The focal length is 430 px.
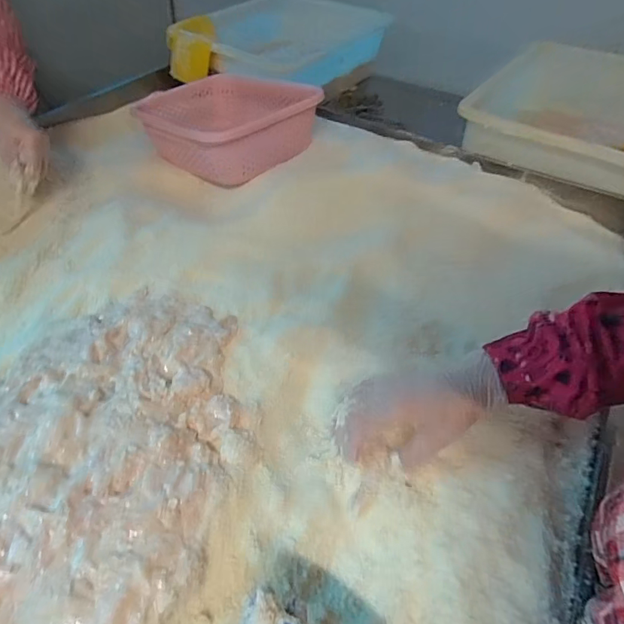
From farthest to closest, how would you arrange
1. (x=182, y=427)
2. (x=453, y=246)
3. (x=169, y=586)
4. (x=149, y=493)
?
(x=453, y=246) > (x=182, y=427) > (x=149, y=493) > (x=169, y=586)

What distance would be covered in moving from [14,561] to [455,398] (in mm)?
377

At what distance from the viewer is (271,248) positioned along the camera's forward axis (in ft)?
2.081

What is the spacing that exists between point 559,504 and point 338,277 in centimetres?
34.8

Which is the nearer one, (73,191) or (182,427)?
(182,427)

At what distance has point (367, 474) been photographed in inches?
16.61

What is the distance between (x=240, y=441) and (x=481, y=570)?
0.731 ft

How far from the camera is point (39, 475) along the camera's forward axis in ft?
1.142

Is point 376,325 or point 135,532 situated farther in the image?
point 376,325

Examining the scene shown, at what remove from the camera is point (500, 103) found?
1052mm

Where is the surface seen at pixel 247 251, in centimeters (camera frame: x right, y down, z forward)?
(-9.8, -9.0, 62.3)

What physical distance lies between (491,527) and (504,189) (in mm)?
574

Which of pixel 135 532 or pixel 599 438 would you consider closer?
pixel 135 532

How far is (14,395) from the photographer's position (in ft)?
1.332

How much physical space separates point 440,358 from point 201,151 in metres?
0.467

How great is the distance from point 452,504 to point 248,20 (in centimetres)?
141.1

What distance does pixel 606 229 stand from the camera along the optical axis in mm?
799

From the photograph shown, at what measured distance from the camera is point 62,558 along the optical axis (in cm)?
32.0

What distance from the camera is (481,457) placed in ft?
1.438

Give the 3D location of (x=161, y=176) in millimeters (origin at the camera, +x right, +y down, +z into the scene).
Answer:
(-296, -264, 801)

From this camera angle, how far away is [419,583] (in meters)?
0.369

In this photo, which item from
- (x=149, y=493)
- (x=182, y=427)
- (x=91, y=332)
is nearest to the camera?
(x=149, y=493)

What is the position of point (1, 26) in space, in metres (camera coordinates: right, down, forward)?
(-0.513, -0.472, 0.639)
